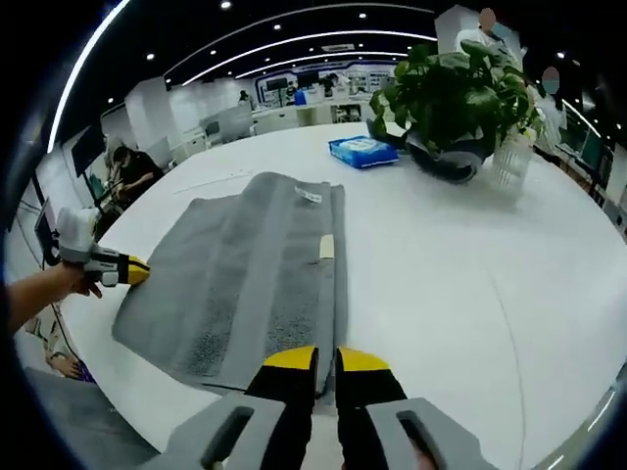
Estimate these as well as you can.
the point at (329, 428) distance from lens	11.1 cm
depth at the point at (293, 250)	24.8 cm
est. distance the point at (231, 117) to the point at (334, 110)	277.3 cm
the point at (334, 110) camera distance	379.6 cm
nearer to lens (the point at (231, 117) / the point at (185, 258))	the point at (185, 258)
